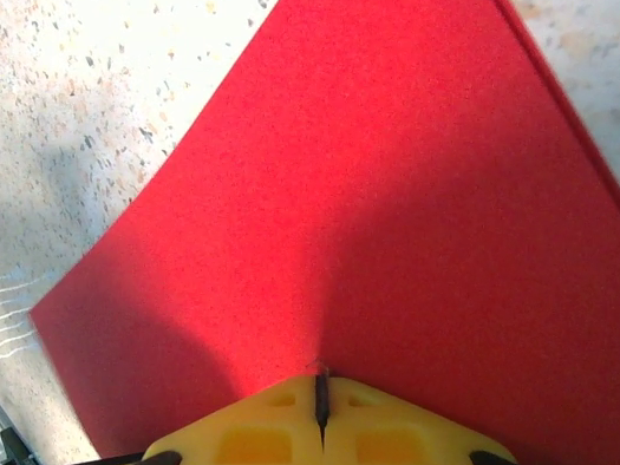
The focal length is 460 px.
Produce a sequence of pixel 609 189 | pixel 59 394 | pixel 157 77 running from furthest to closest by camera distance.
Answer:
1. pixel 59 394
2. pixel 157 77
3. pixel 609 189

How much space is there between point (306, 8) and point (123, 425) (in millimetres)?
188

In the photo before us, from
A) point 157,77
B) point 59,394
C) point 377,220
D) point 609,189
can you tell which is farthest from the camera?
point 59,394

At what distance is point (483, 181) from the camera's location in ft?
0.197

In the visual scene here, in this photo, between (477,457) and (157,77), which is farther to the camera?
(157,77)

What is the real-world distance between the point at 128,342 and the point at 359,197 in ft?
0.411

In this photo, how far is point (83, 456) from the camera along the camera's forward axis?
272 millimetres

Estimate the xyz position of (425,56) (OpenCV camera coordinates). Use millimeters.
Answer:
(16, -24, 61)

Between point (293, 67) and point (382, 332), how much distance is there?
0.156 ft

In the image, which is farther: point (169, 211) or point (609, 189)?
point (169, 211)

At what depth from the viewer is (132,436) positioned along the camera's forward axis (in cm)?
19.1

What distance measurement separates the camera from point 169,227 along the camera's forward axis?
0.124 metres

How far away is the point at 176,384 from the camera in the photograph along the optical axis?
14.5cm

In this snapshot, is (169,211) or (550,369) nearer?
(550,369)

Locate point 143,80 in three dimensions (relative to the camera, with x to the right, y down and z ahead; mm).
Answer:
(-41, -38, 115)

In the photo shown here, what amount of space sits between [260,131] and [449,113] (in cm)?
3.9

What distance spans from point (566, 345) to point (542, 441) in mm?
16

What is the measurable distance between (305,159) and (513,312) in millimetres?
42

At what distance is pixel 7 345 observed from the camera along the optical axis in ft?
1.181

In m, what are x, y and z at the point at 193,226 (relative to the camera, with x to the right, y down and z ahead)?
(-0.029, -0.002, 0.115)

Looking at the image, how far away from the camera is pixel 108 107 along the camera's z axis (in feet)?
0.435

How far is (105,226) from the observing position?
0.512 feet

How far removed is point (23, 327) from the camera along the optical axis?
29.8 cm
